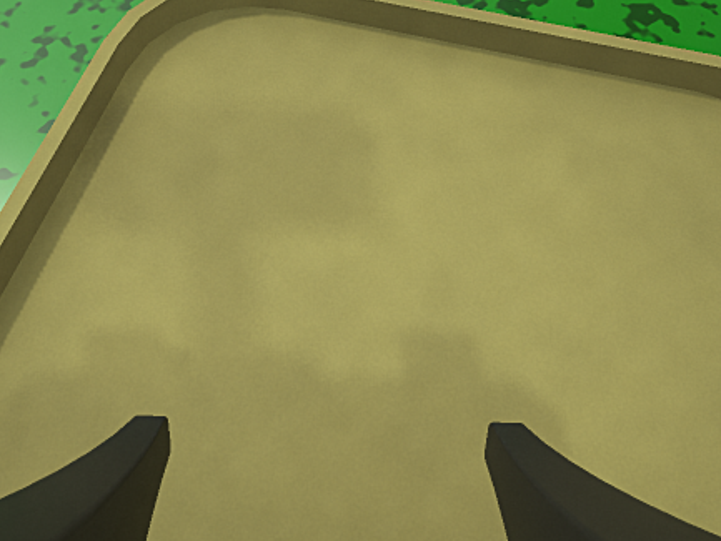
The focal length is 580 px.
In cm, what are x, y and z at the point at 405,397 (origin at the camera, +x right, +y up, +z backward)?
(1.0, -3.0, -13.6)

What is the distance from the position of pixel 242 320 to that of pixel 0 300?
0.200 feet

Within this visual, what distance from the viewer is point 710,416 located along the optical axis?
0.141 m

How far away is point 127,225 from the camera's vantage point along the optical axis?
0.492 ft

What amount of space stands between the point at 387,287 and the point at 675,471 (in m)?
0.077

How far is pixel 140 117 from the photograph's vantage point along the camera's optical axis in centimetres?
16.7

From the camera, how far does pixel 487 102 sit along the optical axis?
0.180 metres

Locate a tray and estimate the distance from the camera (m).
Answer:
(377, 325), 0.144 m

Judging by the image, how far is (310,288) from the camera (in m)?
0.147

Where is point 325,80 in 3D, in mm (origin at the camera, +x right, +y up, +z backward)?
(-11, 59, -179)

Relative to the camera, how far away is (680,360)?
0.147m

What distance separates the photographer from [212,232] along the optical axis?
15.1 cm

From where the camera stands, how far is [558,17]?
20.5 centimetres

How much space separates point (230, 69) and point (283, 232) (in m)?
0.062
